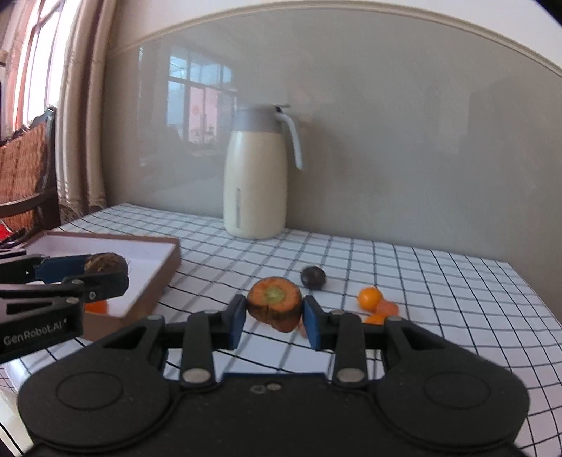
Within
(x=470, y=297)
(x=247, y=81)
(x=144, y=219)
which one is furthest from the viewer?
(x=144, y=219)

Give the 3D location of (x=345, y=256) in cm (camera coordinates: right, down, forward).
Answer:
(13.3, 3.3, 47.8)

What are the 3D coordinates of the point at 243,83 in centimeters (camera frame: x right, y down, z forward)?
(-7.2, -36.8, 54.0)

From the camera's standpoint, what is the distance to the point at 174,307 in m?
0.31

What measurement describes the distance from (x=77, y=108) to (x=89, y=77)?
110 millimetres

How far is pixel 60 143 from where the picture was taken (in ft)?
2.00

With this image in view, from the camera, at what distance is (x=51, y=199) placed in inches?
27.37

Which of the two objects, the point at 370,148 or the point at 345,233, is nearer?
the point at 370,148

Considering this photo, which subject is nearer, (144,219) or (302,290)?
(302,290)

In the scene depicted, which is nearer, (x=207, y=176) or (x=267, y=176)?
(x=267, y=176)

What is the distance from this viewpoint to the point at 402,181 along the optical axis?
50.7cm

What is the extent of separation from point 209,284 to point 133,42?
827 millimetres

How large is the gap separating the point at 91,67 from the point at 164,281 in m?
0.79

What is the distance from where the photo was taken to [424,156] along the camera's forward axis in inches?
18.62

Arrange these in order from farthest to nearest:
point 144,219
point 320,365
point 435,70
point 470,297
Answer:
point 144,219
point 435,70
point 470,297
point 320,365

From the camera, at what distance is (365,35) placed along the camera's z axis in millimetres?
419

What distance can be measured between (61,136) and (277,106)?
0.73m

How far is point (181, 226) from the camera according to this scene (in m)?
0.59

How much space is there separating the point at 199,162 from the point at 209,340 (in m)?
0.64

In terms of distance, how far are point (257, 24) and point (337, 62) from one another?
0.22 meters

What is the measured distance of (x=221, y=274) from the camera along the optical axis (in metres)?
0.40

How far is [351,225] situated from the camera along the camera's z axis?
0.57 metres

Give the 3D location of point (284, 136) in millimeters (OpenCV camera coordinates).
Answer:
(21, -214, 519)
